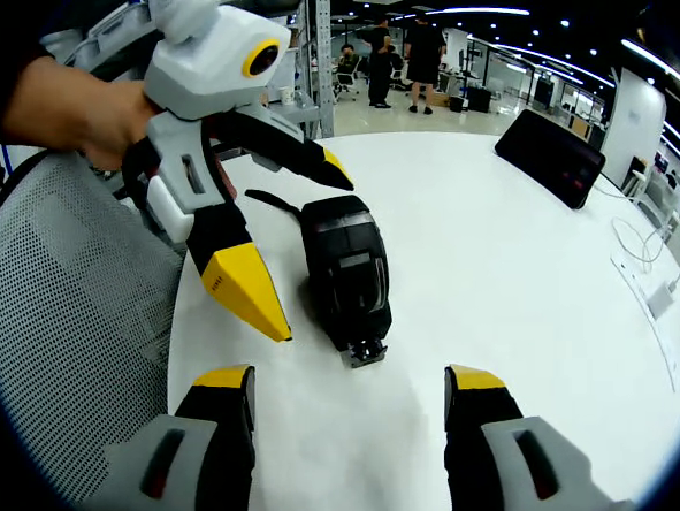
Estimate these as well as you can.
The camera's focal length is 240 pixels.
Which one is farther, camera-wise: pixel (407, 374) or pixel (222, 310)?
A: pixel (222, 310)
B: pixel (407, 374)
A: pixel (222, 310)
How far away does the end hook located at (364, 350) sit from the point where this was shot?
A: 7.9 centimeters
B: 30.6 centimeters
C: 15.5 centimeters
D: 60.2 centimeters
C: 15.5 centimeters
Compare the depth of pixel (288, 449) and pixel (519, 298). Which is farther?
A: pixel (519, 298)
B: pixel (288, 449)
A: pixel (519, 298)
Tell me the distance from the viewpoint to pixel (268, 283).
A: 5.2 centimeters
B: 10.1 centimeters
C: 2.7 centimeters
B: 10.1 centimeters
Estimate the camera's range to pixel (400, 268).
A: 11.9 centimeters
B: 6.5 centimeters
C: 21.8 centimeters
C: 21.8 centimeters
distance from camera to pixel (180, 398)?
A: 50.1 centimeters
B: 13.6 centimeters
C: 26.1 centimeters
B: 13.6 centimeters
